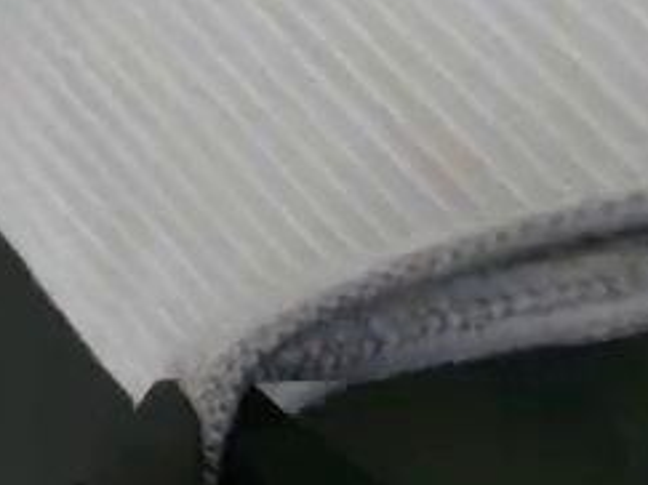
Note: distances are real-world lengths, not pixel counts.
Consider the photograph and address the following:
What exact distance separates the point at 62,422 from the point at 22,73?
0.316ft

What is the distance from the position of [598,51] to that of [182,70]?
0.091 meters

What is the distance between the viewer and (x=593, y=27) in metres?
0.197

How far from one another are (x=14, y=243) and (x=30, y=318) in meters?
0.021

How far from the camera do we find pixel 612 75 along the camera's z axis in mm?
197

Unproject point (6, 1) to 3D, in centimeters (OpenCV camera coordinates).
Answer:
(-8.4, -6.5, 22.1)

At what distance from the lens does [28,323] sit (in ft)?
0.749

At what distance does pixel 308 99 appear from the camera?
0.209m

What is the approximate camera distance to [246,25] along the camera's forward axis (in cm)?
21.0

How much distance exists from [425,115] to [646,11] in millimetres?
46

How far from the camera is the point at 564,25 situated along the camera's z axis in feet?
0.648

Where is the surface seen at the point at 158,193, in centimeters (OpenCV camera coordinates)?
(-4.2, -1.3, 21.7)

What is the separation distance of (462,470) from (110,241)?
0.102 m

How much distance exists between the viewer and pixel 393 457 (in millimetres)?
213

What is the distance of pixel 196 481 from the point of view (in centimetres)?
7.7

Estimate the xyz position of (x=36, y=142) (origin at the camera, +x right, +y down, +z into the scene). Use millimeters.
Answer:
(-77, -27, 222)

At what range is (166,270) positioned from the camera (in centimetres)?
21.8
